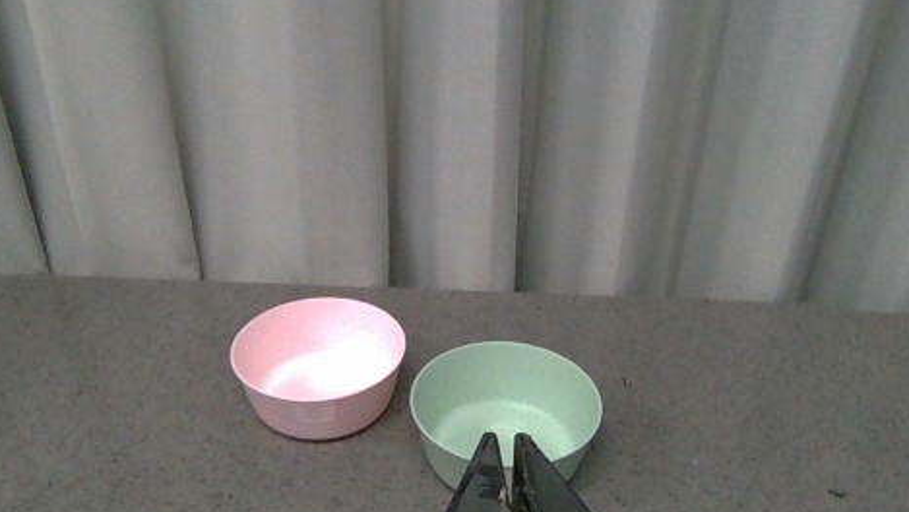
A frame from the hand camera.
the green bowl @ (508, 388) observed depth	53.7 cm
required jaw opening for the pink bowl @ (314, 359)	11.4 cm
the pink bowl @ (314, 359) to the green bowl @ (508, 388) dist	15.2 cm
